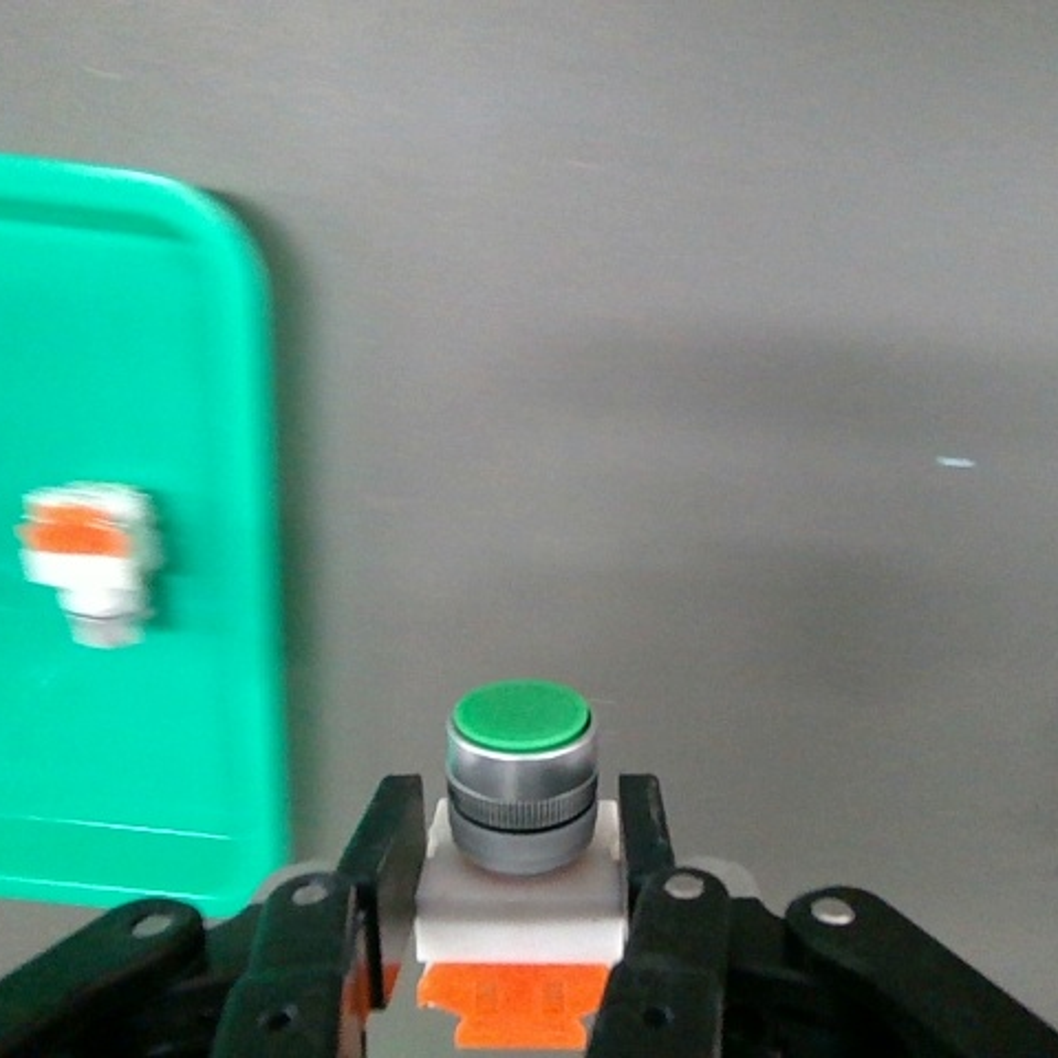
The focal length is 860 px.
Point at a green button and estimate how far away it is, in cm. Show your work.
Location: (516, 715)
Endpoints: (455, 717), (589, 717)
Apparent span = 589 − 455 = 134 px
Physical span ≈ 2.3 cm
Distance from the camera = focal length × physical span / apparent span = 860 × 2.3 / 134 = 14.8 cm
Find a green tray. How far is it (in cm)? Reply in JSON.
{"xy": [67, 318], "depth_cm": 32.4}
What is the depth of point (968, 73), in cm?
28.5
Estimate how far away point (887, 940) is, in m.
0.103
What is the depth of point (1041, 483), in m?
0.340
